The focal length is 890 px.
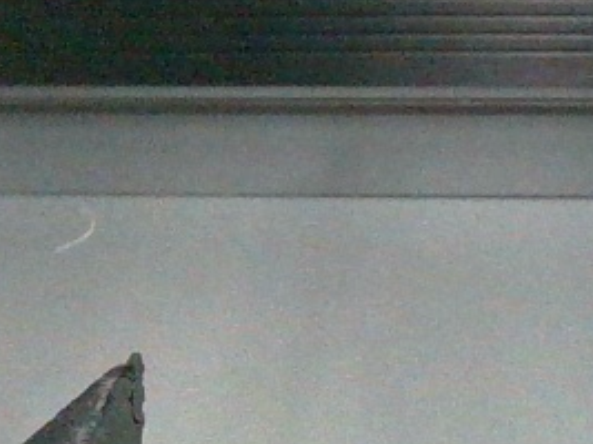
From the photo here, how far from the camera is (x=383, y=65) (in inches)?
41.82

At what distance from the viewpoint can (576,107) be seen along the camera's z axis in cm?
104.7

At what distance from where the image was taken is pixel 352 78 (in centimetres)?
107.5

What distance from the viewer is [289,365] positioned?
0.947 metres

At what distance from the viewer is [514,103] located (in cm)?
106.0

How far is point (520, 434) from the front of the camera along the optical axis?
835 millimetres

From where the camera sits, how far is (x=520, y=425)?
0.845 meters

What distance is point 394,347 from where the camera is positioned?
3.130 feet

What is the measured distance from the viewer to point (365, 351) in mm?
952
